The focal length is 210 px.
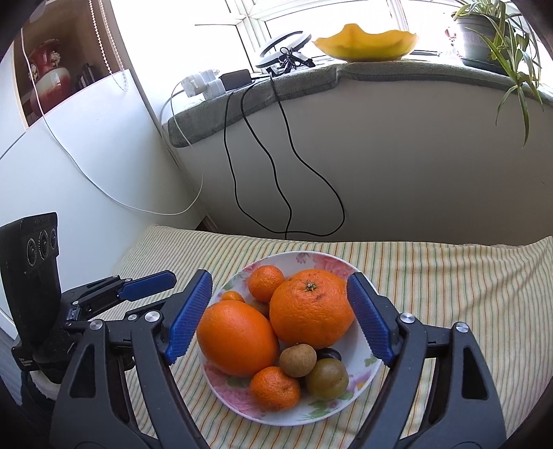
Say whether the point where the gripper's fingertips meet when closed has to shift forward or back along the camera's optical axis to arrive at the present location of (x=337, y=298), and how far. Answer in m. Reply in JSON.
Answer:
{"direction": "forward", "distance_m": 0.019}

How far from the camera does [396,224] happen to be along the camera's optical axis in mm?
395

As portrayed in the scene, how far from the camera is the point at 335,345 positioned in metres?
0.160

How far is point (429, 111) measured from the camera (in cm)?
22.5

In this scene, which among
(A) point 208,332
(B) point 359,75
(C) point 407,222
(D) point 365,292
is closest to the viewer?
(D) point 365,292

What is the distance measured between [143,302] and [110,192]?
269 mm

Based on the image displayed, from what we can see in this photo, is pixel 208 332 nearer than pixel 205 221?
Yes

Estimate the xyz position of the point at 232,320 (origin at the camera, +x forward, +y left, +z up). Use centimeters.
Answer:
(14.4, 3.4, -7.7)

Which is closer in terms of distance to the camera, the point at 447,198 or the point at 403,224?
the point at 447,198

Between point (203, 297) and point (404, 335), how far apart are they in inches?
3.77

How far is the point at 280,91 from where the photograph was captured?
298mm

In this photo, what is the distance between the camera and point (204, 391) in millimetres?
158

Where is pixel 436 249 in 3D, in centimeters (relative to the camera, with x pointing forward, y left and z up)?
(19.3, -18.3, -3.6)

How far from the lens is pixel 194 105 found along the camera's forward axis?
400mm

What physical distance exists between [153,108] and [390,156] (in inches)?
21.82

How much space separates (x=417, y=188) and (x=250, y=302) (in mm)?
332

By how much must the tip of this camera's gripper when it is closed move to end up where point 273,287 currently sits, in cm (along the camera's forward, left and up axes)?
(6.2, 0.5, -2.8)

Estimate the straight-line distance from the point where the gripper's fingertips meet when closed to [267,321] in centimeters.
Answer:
6.3

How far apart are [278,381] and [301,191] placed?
1.146 feet

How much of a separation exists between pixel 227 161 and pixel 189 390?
0.408 m

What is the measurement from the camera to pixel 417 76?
0.654 feet

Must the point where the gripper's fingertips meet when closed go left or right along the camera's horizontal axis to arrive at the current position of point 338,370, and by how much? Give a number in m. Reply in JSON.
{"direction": "right", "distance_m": 0.042}

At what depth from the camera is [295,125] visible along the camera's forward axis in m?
0.327

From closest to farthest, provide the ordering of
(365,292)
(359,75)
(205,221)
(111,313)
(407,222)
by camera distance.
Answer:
(365,292), (359,75), (111,313), (407,222), (205,221)

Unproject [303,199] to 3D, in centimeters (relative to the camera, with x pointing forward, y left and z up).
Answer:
(43.2, -5.3, 3.9)

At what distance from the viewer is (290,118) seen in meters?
0.321

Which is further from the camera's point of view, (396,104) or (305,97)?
(305,97)
